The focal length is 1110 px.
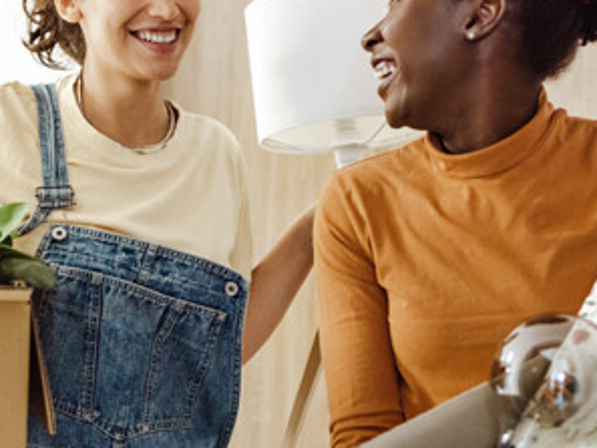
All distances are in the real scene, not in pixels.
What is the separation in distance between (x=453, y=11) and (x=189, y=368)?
0.51 m

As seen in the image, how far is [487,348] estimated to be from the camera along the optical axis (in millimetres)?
952

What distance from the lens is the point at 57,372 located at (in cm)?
119

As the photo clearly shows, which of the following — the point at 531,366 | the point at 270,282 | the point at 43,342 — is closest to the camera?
the point at 531,366

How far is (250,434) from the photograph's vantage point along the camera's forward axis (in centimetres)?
218

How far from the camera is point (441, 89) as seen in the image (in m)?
1.04

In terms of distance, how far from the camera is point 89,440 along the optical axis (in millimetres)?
1183

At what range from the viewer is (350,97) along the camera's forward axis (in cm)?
131

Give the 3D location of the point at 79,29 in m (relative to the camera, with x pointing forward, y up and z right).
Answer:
(1.43, 0.25, -0.28)

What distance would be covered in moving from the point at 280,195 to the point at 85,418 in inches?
41.8

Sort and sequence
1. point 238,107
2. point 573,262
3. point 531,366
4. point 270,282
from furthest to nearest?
point 238,107 → point 270,282 → point 573,262 → point 531,366

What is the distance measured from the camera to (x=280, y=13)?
1345mm

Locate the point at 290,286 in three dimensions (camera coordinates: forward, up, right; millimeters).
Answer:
(1424, -80, -11)

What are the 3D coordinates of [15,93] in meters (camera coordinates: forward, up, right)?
(1.27, 0.15, -0.33)

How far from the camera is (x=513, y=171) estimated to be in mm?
1011

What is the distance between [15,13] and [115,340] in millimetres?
999

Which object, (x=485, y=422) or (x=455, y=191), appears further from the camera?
(x=455, y=191)

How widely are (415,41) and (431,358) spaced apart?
30 cm

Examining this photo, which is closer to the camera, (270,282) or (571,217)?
(571,217)

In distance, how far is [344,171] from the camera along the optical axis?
43.5 inches

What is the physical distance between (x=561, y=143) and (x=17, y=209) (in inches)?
19.5

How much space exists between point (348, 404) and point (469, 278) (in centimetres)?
16

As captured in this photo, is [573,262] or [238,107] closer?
[573,262]
